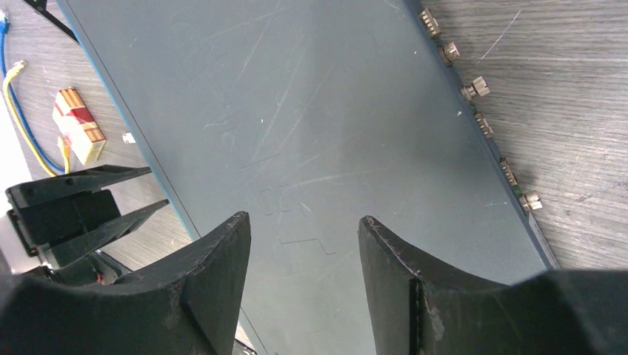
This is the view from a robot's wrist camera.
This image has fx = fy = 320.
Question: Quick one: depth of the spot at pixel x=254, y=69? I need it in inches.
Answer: About 8.6 in

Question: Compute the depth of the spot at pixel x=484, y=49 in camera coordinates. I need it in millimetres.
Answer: About 177 mm

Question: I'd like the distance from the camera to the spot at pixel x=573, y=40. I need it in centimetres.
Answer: About 15.6 cm

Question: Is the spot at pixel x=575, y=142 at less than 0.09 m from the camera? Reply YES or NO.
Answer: NO

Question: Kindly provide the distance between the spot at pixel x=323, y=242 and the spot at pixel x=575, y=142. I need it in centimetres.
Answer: About 16.1 cm

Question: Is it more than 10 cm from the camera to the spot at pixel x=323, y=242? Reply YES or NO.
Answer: YES

